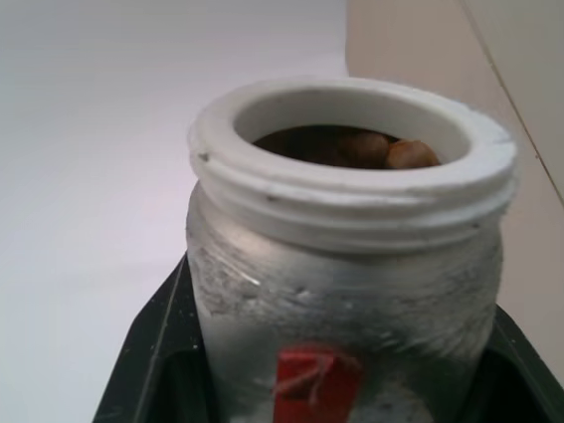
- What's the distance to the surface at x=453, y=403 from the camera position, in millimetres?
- Looks like 64 millimetres.
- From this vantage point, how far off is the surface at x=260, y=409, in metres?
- Estimated at 0.059 metres.
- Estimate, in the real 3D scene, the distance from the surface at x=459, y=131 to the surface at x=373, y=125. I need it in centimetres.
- My estimate is 1.4 centimetres.
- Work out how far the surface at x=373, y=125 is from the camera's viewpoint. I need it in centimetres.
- 6.9 centimetres or so.
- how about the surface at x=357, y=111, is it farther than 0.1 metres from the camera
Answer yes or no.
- No
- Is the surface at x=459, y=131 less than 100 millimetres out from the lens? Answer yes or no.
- Yes
